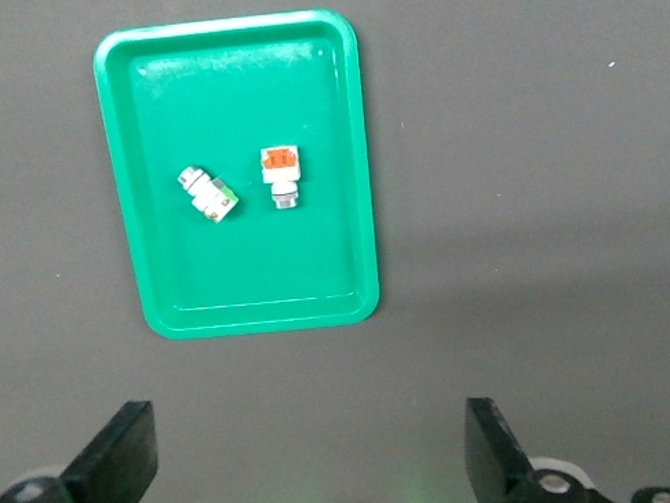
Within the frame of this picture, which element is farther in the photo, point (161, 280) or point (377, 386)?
point (377, 386)

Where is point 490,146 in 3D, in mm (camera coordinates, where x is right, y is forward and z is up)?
(168, 569, 113)

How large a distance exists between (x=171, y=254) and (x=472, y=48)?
39.6 centimetres

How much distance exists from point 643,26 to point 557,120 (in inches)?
4.89

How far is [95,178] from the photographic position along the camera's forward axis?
0.587 meters

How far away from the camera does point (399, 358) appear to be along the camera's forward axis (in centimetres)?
64.2

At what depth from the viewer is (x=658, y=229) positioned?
591 millimetres

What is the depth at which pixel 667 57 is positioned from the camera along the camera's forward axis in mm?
540

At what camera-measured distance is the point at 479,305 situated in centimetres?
62.1

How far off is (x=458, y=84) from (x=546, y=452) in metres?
0.467

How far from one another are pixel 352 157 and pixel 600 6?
297 millimetres

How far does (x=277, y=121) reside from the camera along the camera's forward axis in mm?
566

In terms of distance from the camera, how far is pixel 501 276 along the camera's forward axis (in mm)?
610

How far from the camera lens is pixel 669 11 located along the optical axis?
1.730 ft

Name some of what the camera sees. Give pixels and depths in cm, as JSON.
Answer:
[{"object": "green tray", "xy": [361, 172], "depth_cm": 55.0}]

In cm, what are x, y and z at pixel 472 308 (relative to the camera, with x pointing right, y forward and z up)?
(16.0, 62.2, -6.6)

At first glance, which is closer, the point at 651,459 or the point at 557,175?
the point at 557,175

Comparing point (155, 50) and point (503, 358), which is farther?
point (503, 358)
